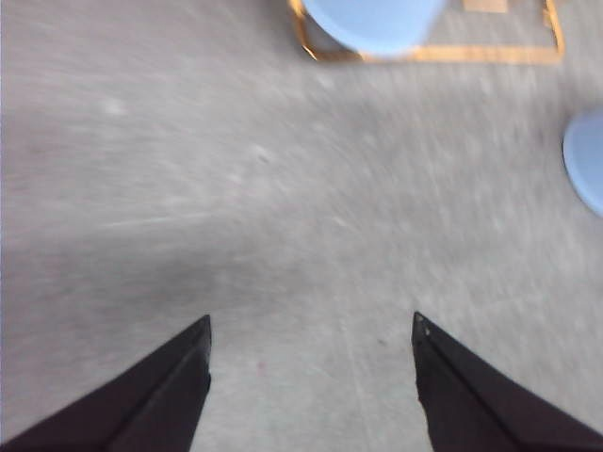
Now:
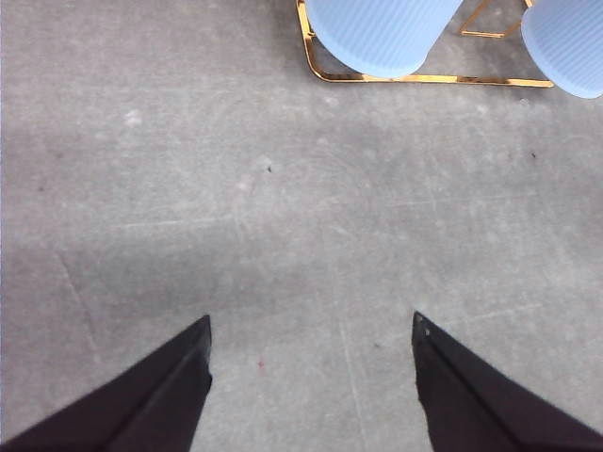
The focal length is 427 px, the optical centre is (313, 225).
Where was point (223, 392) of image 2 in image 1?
[223, 395]
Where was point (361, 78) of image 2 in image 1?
[358, 57]
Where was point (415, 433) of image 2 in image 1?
[422, 429]
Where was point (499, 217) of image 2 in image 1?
[506, 201]
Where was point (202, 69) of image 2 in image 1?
[187, 51]
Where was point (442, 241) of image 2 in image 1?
[446, 229]
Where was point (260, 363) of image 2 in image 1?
[260, 364]
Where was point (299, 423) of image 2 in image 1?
[302, 425]
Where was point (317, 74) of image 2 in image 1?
[310, 53]
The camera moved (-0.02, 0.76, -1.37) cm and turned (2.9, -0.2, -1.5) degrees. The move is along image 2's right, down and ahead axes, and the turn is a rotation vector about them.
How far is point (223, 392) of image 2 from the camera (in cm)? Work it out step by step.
Match in image 1: (223, 395)
Lens distortion: small
With the camera's turn undone = (223, 395) rotated by (-2.9, 0.2, 1.5) degrees = (218, 418)
Disparity in y = 418 − 392 = 26 px
Pixels from centre = 418 − 225 = 193 px
Depth = (focal length × move down − pixels from centre × move ahead) / disparity = (427 × 0.76 − 193 × (-1.37)) / 26 = (324.52 − (-264.41)) / 26 = 588.93 / 26 = 22.7 cm
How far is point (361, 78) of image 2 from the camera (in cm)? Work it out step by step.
Match in image 1: (358, 57)
Lens distortion: small
With the camera's turn undone = (358, 57) rotated by (-2.9, 0.2, 1.5) degrees = (363, 83)
Disparity in y = 83 − 78 = 5 px, too small to triangulate
Depth ≈ 30.5 cm
